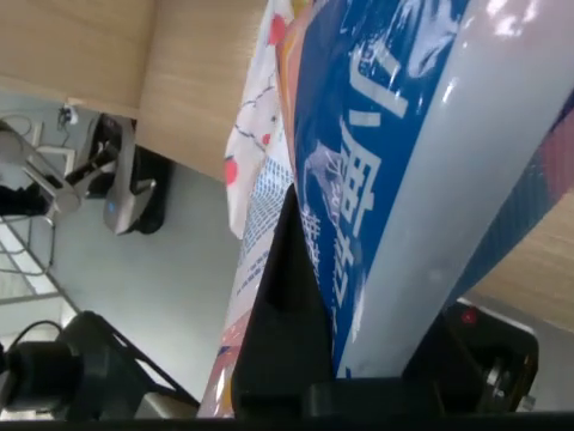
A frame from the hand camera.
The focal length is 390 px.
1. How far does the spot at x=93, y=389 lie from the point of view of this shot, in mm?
~485mm
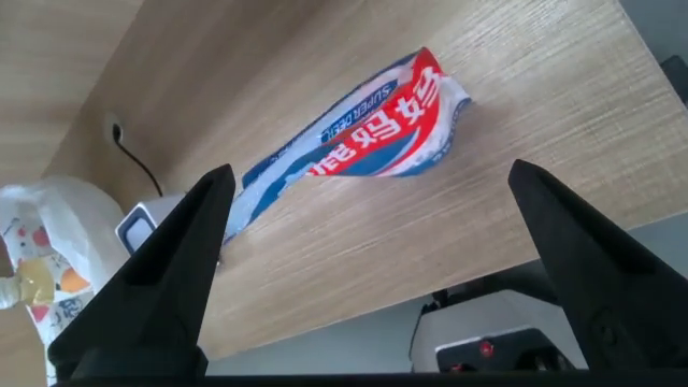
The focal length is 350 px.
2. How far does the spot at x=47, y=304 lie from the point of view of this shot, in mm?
~458mm
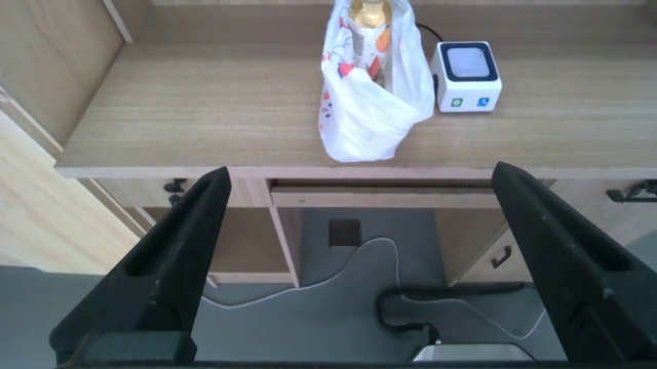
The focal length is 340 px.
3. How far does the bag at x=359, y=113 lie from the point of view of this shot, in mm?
~371mm
